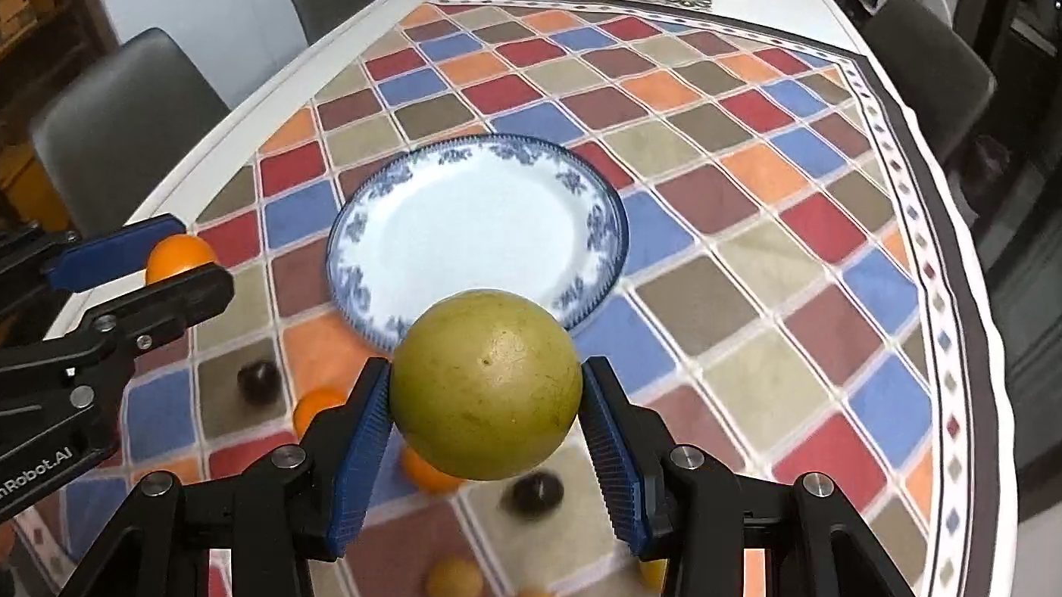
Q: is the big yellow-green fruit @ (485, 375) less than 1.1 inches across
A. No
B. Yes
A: A. No
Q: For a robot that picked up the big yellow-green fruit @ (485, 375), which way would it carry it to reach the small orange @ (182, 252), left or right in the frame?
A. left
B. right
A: A. left
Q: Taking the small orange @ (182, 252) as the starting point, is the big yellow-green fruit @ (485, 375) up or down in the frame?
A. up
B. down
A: B. down
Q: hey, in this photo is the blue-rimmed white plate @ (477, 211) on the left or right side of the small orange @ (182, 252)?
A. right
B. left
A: A. right
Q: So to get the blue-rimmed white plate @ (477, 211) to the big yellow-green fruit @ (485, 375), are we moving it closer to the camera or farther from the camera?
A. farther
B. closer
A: B. closer
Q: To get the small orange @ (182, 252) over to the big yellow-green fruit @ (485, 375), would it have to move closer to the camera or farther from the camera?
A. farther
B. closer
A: B. closer
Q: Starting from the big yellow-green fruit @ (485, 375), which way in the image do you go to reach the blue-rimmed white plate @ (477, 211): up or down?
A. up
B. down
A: A. up
